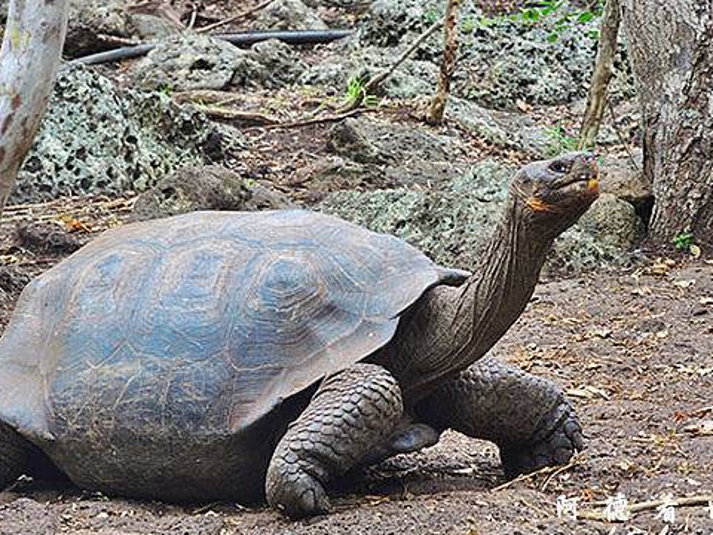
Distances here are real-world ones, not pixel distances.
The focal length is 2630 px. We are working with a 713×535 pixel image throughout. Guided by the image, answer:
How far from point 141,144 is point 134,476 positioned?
971 centimetres

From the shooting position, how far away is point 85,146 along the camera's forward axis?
647 inches

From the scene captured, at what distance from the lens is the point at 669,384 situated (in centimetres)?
978

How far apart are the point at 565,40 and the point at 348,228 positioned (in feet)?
50.9

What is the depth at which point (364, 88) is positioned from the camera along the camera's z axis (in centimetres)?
2065

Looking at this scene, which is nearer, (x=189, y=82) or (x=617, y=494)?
(x=617, y=494)

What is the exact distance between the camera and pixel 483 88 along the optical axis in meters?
22.5

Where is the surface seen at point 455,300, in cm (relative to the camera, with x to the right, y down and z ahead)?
(26, 9, 705)

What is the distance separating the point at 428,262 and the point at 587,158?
5.41 ft

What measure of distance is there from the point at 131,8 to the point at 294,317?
22761 mm

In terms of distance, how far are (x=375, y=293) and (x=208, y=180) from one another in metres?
7.13

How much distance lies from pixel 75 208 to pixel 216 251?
329 inches

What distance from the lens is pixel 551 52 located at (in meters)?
22.8

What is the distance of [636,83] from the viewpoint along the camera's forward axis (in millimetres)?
14494

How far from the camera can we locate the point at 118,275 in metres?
7.56

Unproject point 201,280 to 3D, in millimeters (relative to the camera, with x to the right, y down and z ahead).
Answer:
(-432, 35, 7321)

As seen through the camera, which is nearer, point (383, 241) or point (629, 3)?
point (383, 241)

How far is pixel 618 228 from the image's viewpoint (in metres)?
14.2

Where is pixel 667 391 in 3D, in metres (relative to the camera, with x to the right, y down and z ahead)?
(1.13, 0.45, 9.56)

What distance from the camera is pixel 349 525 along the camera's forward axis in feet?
20.7

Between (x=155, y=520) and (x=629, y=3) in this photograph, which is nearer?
(x=155, y=520)

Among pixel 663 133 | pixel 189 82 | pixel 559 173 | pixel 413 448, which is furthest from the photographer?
pixel 189 82

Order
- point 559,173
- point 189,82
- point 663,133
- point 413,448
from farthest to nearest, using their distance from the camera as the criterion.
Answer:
point 189,82 > point 663,133 > point 413,448 > point 559,173
